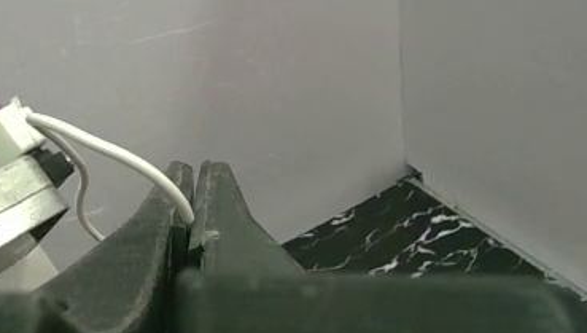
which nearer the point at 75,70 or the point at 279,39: the point at 75,70
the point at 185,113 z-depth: 803 millimeters
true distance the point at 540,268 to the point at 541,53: 271 millimeters
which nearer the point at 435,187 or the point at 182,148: the point at 182,148
